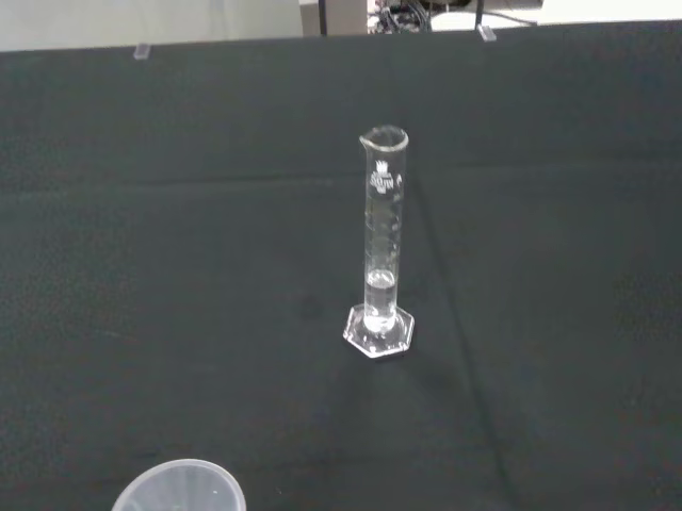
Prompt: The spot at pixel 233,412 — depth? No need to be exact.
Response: Approx. 20 inches

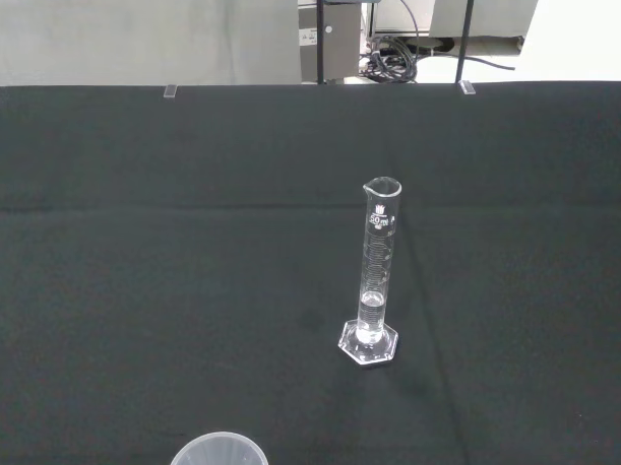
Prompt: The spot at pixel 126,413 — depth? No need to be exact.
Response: Approx. 23 inches

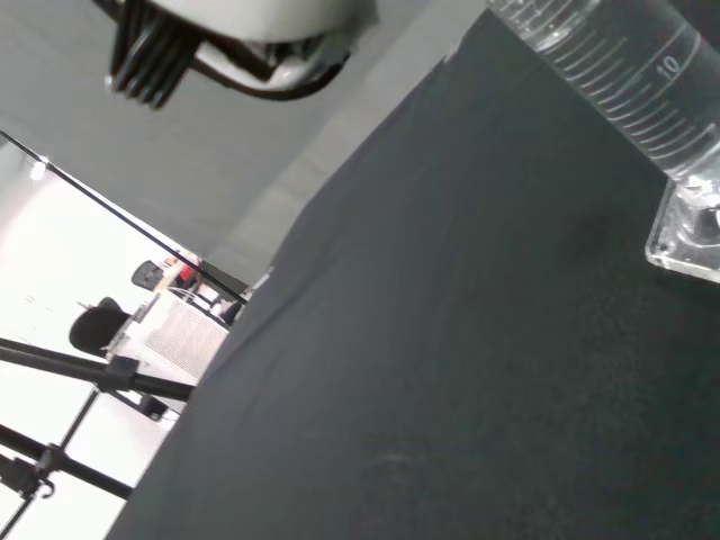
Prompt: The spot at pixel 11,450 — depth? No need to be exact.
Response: Approx. 37 inches

